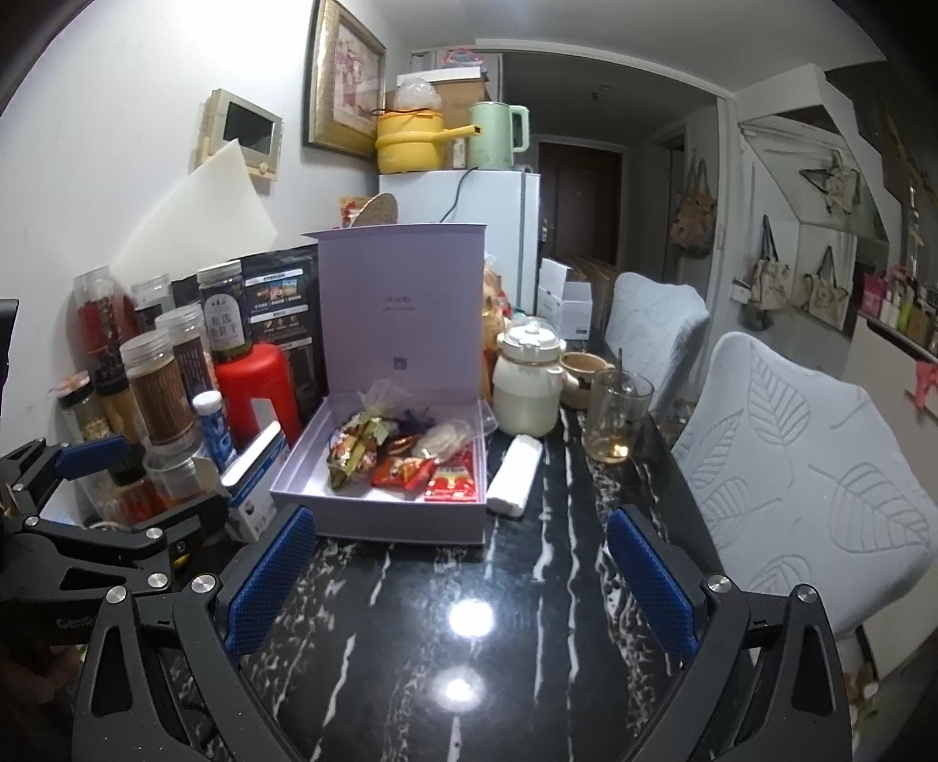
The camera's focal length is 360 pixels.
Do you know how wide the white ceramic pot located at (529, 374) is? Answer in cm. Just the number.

9.3

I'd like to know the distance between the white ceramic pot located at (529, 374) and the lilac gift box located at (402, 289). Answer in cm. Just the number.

19.8

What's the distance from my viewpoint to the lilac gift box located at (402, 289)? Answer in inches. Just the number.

17.8

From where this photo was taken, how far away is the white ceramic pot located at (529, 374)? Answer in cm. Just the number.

45.7

